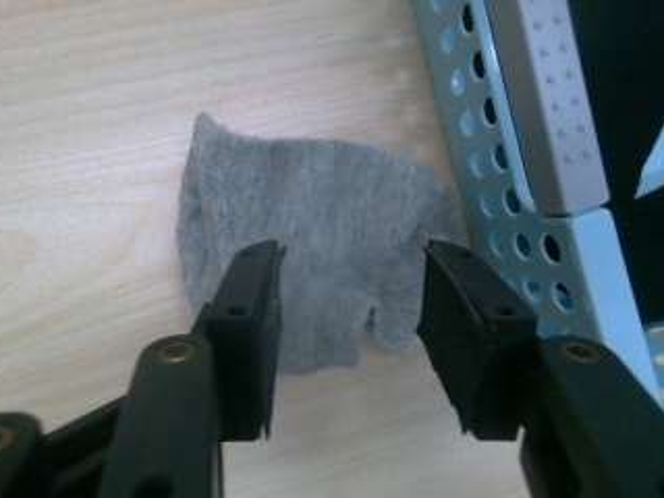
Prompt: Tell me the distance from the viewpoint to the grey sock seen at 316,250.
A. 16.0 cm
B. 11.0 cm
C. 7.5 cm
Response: A

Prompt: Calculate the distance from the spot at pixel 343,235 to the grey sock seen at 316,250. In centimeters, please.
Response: 1.2 cm

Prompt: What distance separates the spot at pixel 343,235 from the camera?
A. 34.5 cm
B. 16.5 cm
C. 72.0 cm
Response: B

